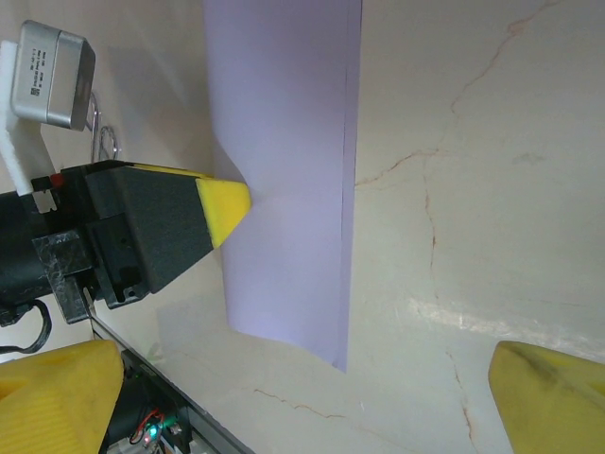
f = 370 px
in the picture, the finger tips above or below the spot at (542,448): above
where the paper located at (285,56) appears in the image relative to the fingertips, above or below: above
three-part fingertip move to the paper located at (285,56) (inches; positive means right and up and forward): +0, +3, +5
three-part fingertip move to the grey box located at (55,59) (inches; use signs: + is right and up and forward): -4, +3, +4
